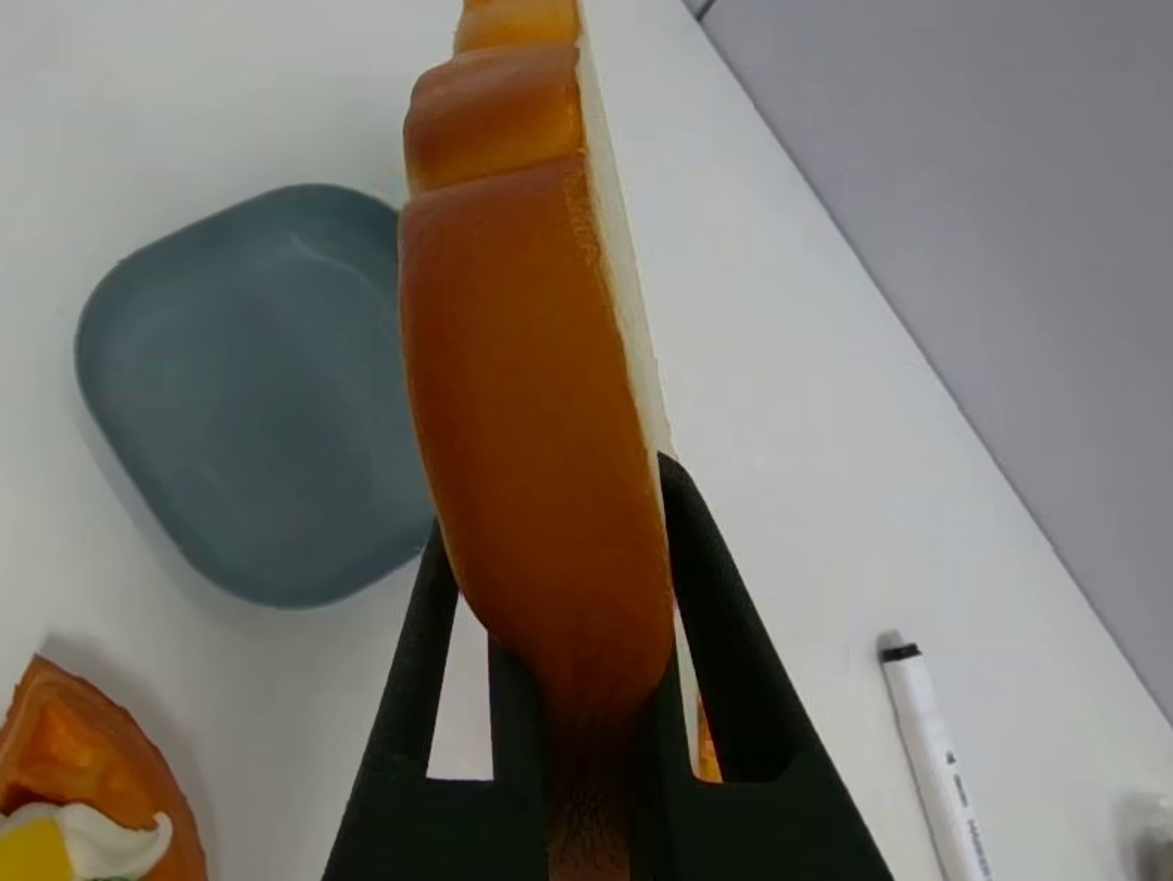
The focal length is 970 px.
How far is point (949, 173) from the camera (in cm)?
38.9
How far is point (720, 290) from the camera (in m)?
0.42
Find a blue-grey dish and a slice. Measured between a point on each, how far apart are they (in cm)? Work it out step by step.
Blue-grey dish: at (238, 336), depth ~ 33.7 cm
Slice: at (72, 754), depth ~ 26.4 cm
Offset in the image plane ~ 13.1 cm
Depth offset = 33.7 - 26.4 = 7.3 cm
Total distance = sqrt(offset in the image plane**2 + depth offset**2) = sqrt(13.1**2 + 7.3**2) = 15.0 cm
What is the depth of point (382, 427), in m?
0.35
